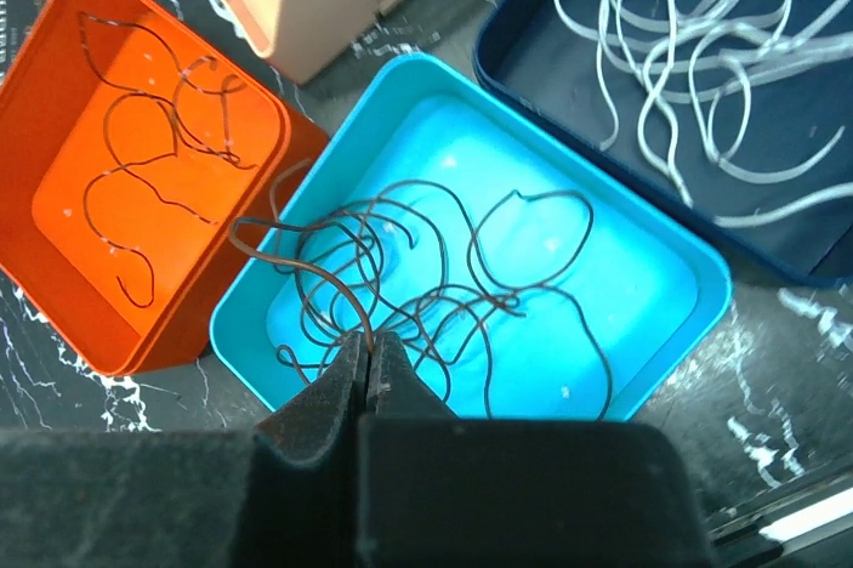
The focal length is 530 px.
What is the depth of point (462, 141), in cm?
29.2
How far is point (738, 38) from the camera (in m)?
0.249
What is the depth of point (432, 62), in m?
0.240
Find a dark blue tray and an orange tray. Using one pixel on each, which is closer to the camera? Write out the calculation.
Dark blue tray: at (825, 245), depth ≈ 24.1 cm
Orange tray: at (37, 162), depth ≈ 36.8 cm
Comparison: 24.1 < 36.8
Answer: dark blue tray
